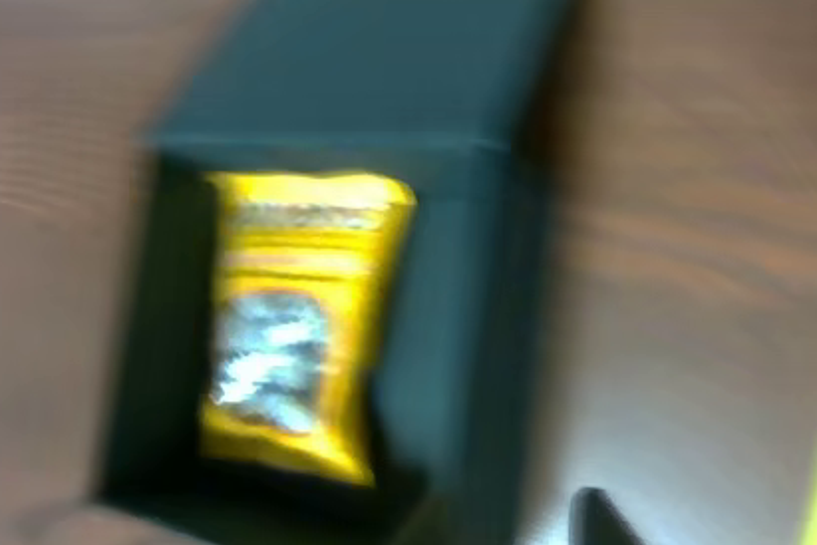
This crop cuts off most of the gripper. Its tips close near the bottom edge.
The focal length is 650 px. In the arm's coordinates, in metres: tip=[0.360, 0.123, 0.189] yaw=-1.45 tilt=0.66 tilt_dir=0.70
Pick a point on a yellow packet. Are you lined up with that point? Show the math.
Yellow packet: at (309, 227)
Going straight down, the gripper lands at: (688, 432)
Gap right in the image: about -0.182 m
Gap up in the image: about 0.100 m
Image right, in the arm's axes = (cos(yaw), sin(yaw)) = (cos(-1.45), sin(-1.45)) = (0.121, -0.993)
Image up, in the arm's axes = (-sin(yaw), cos(yaw)) = (0.993, 0.121)
Move = gap right * image right + gap up * image up = -0.182 * (0.121, -0.993) + 0.100 * (0.993, 0.121) = (0.077, 0.193) m
Target = tip + move = (0.360, 0.123) + (0.077, 0.193) = (0.437, 0.316) m
Length of the move = sqrt(0.077^2 + 0.193^2) = 0.208 m
Lined up (within 0.02 m)? 0.208 >= 0.02, so no
